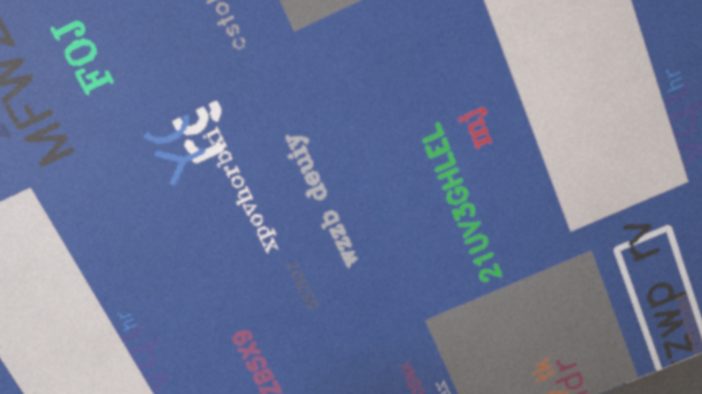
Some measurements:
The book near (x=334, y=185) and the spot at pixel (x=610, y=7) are 7.4 cm apart.
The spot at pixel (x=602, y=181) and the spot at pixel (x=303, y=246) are 7.3 cm apart.
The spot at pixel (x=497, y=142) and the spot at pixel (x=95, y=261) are 10.1 cm apart.
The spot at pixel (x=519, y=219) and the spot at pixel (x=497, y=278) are 1.6 cm apart.
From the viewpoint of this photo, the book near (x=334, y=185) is 12.5 cm away.
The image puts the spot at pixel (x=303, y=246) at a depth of 12.8 cm.
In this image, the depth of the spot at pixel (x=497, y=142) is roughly 12.4 cm.
